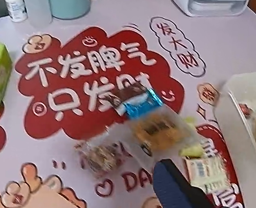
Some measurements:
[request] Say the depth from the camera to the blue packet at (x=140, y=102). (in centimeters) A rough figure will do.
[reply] 44
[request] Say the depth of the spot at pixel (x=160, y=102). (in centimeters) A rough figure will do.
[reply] 45
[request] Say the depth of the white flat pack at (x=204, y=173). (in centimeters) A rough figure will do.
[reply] 38
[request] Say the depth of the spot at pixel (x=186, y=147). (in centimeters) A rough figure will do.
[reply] 39
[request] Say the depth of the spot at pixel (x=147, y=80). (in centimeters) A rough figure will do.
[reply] 50
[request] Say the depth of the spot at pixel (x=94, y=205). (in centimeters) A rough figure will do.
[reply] 35
